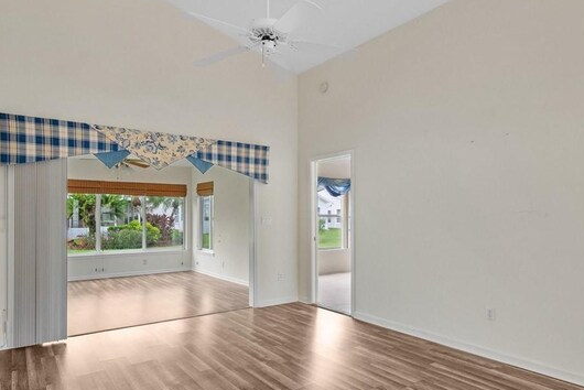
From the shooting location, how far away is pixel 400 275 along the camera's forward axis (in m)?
4.46

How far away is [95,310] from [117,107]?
2.83 meters

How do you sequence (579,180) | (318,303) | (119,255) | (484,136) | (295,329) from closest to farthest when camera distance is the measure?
(579,180)
(484,136)
(295,329)
(318,303)
(119,255)

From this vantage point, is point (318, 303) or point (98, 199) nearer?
point (318, 303)

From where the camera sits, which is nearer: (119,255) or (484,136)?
(484,136)

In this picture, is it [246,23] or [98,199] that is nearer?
[246,23]

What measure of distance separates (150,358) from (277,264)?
2.49m

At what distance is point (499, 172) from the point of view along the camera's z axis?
3604 mm

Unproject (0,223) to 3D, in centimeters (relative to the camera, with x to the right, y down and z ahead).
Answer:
(-290, 28, 393)

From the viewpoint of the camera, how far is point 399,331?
4.42 metres

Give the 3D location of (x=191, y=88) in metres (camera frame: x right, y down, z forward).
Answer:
(-1.31, -1.38, 5.16)

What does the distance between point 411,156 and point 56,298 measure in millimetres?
4141

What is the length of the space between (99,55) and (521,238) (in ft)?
15.7

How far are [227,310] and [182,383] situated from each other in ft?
7.67

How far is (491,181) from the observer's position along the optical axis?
3.66 metres

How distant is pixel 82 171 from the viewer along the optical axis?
319 inches

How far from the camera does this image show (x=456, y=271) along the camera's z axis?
3.90 metres

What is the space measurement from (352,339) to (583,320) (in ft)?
6.81

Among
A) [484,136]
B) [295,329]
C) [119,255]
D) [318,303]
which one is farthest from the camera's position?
[119,255]

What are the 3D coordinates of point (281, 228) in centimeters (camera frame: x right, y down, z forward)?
(-16, 51, 588)

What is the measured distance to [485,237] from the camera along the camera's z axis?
145 inches

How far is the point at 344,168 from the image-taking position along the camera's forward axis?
881cm

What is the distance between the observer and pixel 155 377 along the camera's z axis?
3.20 m
